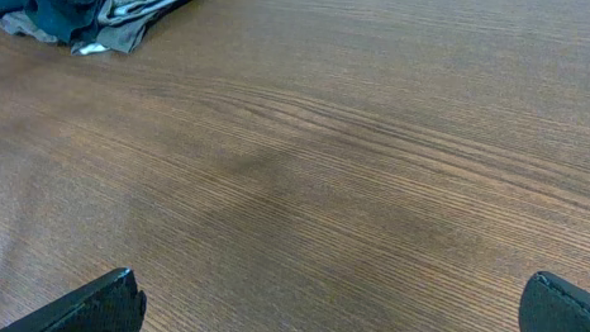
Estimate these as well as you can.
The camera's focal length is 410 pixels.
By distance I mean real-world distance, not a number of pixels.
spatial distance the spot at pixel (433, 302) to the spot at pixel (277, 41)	30.7 centimeters
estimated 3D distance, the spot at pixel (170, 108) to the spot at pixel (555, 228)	32.7 centimeters
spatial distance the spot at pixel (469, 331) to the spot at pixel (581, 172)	12.9 centimeters
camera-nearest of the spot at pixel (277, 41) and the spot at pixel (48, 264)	the spot at pixel (48, 264)
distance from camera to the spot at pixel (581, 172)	24.6 centimeters
